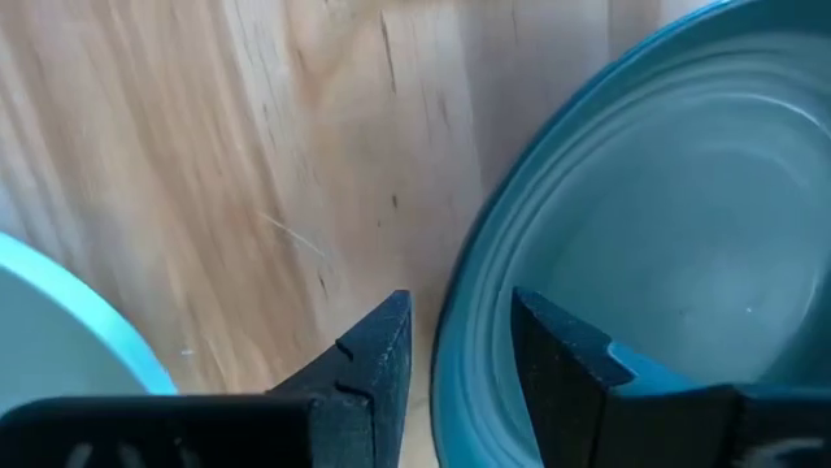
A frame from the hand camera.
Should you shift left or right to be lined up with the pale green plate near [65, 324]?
Left

